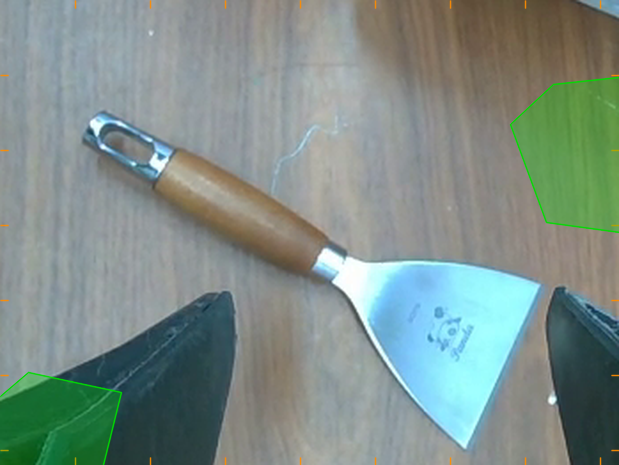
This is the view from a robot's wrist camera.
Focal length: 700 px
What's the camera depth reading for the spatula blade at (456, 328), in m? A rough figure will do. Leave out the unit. 0.33
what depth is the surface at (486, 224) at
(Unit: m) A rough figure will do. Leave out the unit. 0.35
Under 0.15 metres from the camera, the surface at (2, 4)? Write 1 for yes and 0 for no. 0
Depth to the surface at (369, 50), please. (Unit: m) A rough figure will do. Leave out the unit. 0.35
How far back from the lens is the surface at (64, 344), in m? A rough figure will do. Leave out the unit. 0.31
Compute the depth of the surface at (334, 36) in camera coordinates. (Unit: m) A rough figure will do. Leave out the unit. 0.35
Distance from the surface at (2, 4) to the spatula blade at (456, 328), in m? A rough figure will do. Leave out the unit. 0.26
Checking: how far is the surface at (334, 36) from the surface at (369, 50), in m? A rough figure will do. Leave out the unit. 0.02
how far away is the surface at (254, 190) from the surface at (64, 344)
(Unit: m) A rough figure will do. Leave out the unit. 0.10
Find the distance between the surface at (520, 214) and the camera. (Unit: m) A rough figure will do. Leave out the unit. 0.35
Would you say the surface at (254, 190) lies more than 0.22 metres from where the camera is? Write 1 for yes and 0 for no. 1
